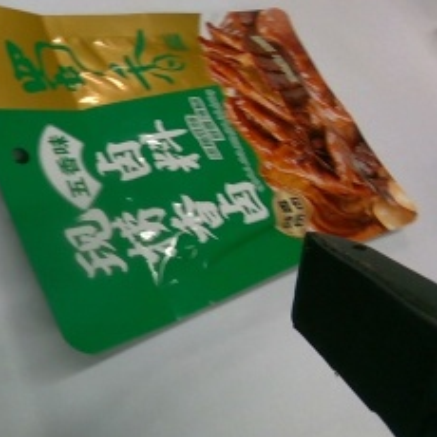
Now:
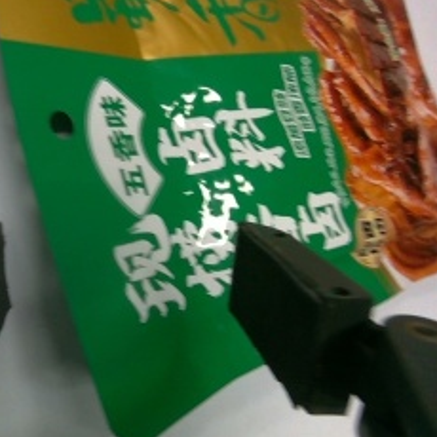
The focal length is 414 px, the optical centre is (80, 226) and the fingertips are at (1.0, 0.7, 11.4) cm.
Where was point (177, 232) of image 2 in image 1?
[117, 220]
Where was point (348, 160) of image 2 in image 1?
[259, 157]
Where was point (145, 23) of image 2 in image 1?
[79, 86]
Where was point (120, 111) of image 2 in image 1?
[64, 144]
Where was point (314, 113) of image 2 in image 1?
[222, 127]
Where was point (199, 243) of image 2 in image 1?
[136, 227]
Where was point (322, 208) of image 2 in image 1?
[238, 193]
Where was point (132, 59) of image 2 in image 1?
[70, 111]
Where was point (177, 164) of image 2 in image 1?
[113, 174]
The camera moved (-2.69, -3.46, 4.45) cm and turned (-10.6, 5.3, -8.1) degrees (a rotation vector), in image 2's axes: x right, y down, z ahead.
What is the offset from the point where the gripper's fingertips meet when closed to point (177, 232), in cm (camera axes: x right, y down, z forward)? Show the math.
Same point in image 1: (117, 220)
Lens distortion: small
With the camera's turn undone = (117, 220) rotated by (10.6, -5.3, 8.1) degrees = (85, 145)
Disparity in x = 85 - 177 = -92 px
Pixels from centre = 85 - 80 = 5 px
Depth = (focal length · move right - pixels from centre · move ahead) / disparity = (414 · (-2.69) - 5 · 4.45) / (-92) = (-1113.66 - 22.25) / (-92) = -1135.91 / (-92) = 12.3 cm
Right of the camera = (x - centre x) · depth / focal length = (177 - 80) · 12.3 / 414 = 2.9 cm
Down from the camera = (y - centre y) · depth / focal length = (232 - 226) · 12.3 / 414 = 0.2 cm
From the fingertips = (right, down, depth) - fingertips = (2.9, 0.2, 12.3) - (1.0, 0.7, 11.4) = (1.9, -0.5, 0.9) cm
Between the fingers? maybe
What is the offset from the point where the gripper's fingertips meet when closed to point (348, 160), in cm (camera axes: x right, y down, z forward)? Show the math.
Same point in image 1: (259, 157)
Lens distortion: small
With the camera's turn undone = (259, 157) rotated by (10.6, -5.3, 8.1) degrees = (235, 103)
Disparity in x = 235 - 348 = -113 px
Pixels from centre = 235 - 80 = 155 px
Depth = (focal length · move right - pixels from centre · move ahead) / disparity = (414 · (-2.69) - 155 · 4.45) / (-113) = (-1113.66 - 689.75) / (-113) = -1803.41 / (-113) = 16.0 cm
Right of the camera = (x - centre x) · depth / focal length = (348 - 80) · 16.0 / 414 = 10.4 cm
Down from the camera = (y - centre y) · depth / focal length = (160 - 226) · 16.0 / 414 = -2.6 cm
From the fingertips = (right, down, depth) - fingertips = (10.4, -2.6, 16.0) - (1.0, 0.7, 11.4) = (9.4, -3.3, 4.6) cm
Between the fingers? no
